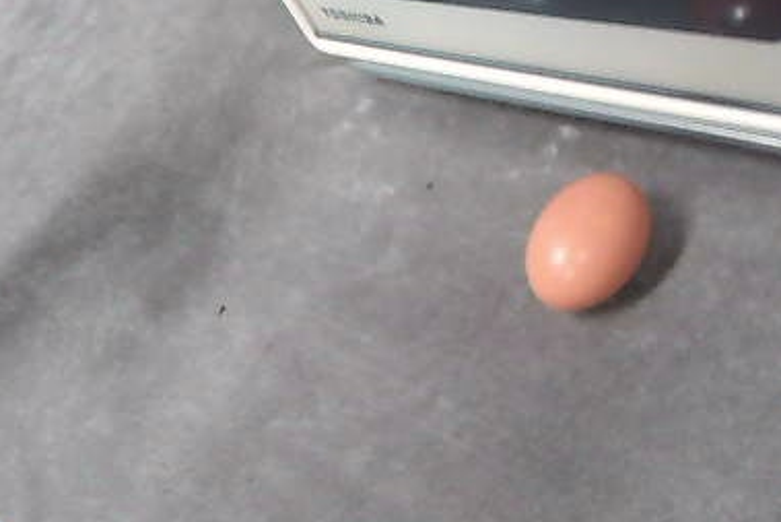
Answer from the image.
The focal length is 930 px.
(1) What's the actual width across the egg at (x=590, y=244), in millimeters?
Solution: around 58 millimeters
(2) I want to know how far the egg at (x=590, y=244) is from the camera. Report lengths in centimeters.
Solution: around 35.0 centimeters
